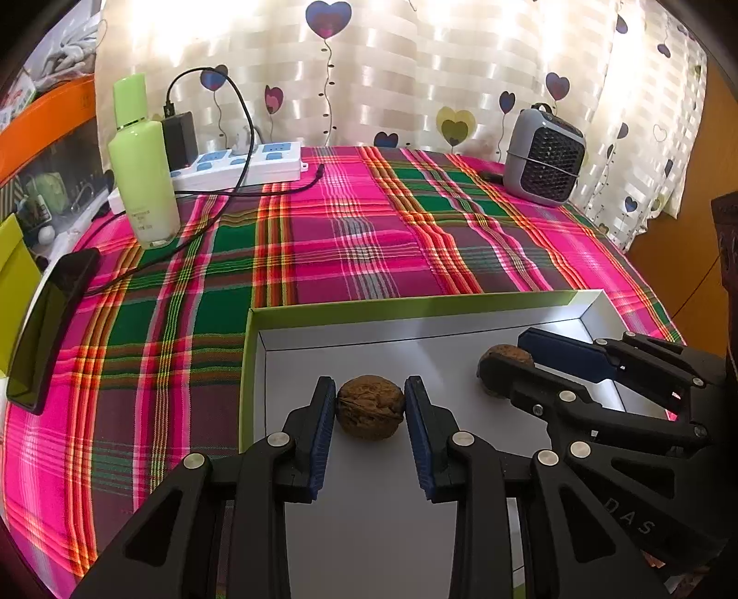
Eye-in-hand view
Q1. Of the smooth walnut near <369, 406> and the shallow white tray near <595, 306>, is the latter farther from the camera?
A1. yes

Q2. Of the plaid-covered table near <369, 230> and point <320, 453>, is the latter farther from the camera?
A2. no

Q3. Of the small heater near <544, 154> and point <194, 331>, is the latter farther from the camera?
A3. no

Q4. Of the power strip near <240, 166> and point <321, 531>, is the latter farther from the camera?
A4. no

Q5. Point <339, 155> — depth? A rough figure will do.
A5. That's 0.34 m.

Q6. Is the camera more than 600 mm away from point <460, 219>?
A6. no

